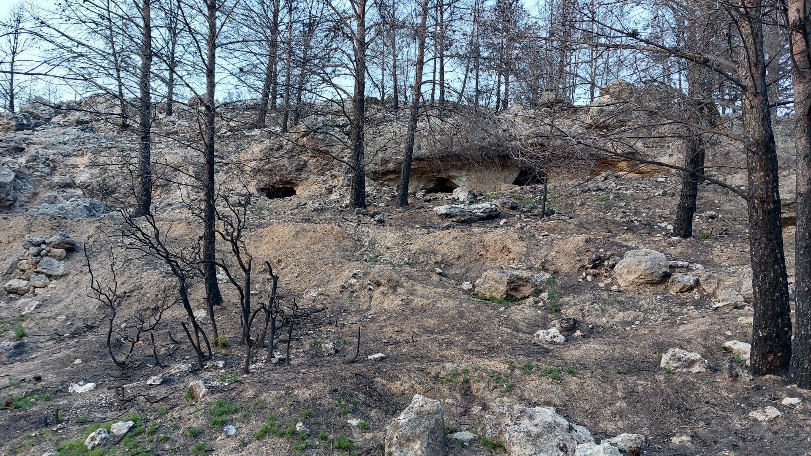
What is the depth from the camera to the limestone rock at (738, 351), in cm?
507.4
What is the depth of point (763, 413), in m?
4.04
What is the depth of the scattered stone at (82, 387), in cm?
524.6
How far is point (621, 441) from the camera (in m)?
3.76
